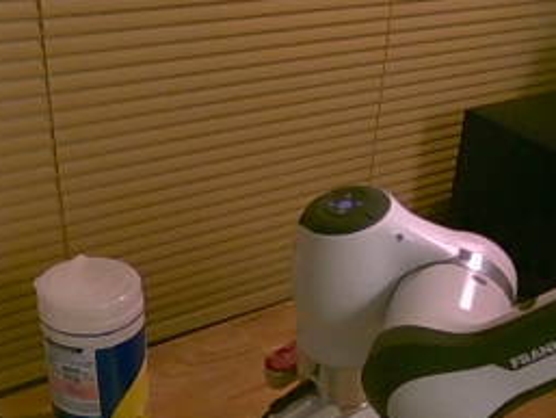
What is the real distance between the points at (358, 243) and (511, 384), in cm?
15.1
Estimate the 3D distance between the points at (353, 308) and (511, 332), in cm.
14.6
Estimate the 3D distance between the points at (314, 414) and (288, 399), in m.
0.028
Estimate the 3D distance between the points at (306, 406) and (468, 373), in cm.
20.3
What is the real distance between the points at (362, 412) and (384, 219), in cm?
21.8
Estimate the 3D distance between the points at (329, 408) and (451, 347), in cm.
19.8
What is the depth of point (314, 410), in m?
0.733
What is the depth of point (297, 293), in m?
0.685
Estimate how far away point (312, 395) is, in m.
0.746
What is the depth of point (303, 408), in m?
0.735
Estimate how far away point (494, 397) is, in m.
0.579
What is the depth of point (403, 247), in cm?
64.2
